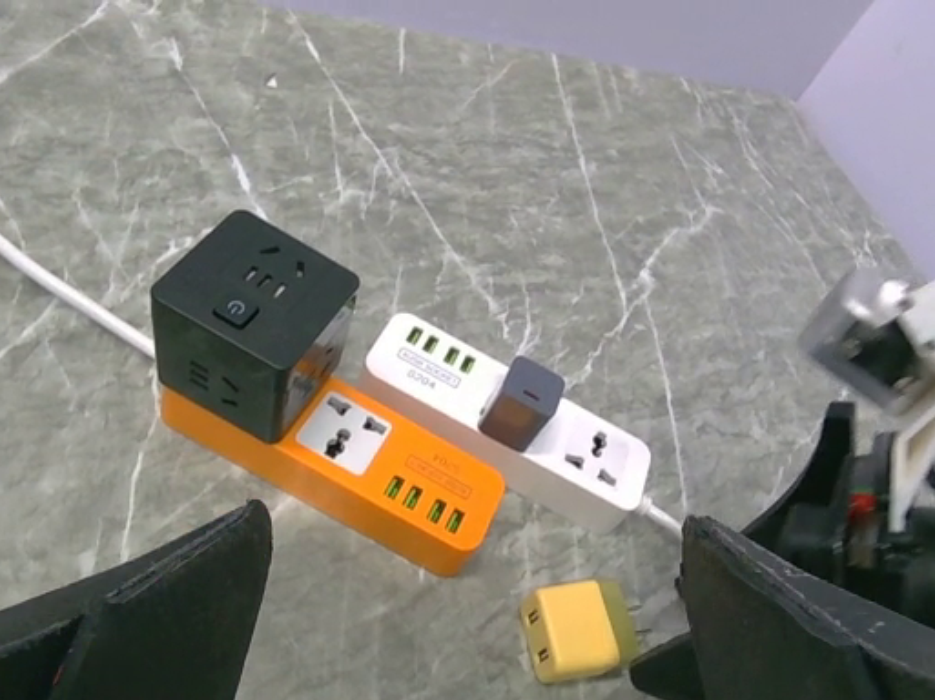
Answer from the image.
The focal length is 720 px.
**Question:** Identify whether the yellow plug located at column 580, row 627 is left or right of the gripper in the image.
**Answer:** Right.

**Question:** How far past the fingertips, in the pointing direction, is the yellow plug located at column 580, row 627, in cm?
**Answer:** 6.0 centimeters.

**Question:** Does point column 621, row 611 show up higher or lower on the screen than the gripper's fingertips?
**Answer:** Lower.

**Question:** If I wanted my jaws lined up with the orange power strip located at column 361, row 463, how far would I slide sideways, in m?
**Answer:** Left: 0.059 meters.

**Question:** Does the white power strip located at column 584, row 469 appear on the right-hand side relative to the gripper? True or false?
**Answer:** True.

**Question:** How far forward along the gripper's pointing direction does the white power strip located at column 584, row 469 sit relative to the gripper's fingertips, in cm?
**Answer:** 14.3 centimeters.

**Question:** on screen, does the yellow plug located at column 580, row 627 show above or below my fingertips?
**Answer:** Below.

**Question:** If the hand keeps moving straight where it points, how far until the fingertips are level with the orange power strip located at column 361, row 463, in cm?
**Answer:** 11.4 centimeters.

